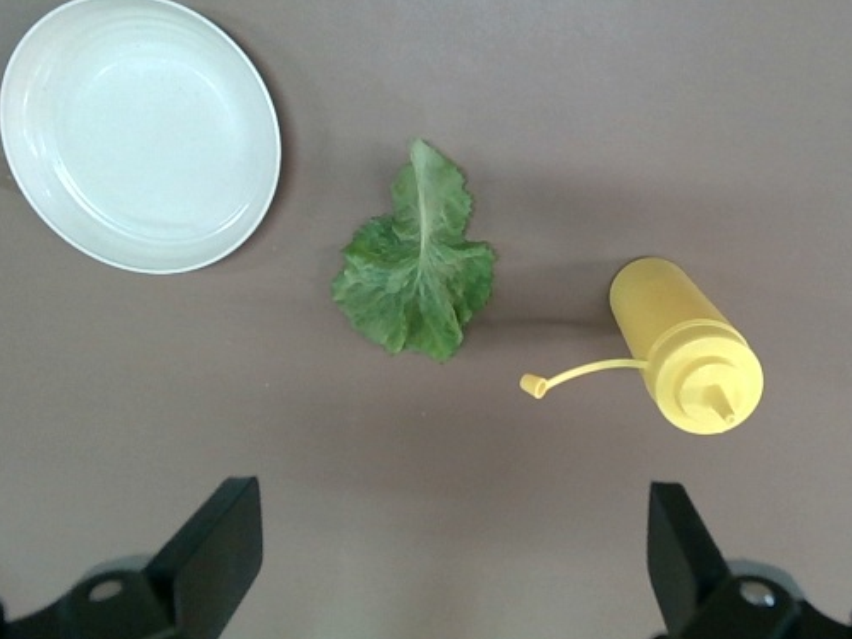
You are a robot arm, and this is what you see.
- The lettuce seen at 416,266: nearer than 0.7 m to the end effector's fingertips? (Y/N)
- Y.
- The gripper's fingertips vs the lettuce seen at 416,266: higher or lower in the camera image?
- Lower.
